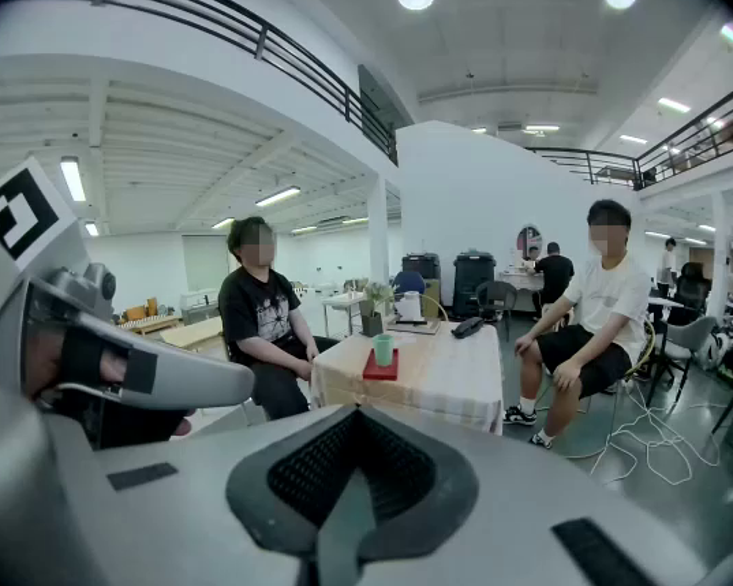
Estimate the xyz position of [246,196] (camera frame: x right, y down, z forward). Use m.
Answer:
(-2.285, -1.869, 3.397)

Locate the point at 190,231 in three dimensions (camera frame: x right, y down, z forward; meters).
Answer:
(-4.361, -1.558, 4.068)

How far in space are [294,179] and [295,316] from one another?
9.983ft

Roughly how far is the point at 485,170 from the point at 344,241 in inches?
150.33

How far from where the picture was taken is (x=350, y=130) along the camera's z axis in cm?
224.1

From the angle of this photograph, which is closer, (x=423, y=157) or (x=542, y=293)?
(x=542, y=293)

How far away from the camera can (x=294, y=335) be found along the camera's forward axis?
107.8 cm

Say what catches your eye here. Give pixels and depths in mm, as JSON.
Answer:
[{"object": "cup", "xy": [382, 347], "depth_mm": 615}]

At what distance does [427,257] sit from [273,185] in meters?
2.925

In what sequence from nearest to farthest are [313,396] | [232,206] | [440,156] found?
1. [313,396]
2. [440,156]
3. [232,206]

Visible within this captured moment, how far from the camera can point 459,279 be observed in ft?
9.424

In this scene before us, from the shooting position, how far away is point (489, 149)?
2871 mm

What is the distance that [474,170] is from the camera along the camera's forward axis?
3.032 meters

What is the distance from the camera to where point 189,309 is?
3.632m

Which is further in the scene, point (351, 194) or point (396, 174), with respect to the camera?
point (351, 194)

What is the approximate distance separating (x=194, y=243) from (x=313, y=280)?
343.1cm

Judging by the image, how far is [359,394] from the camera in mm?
593

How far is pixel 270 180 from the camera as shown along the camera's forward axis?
3.050 metres
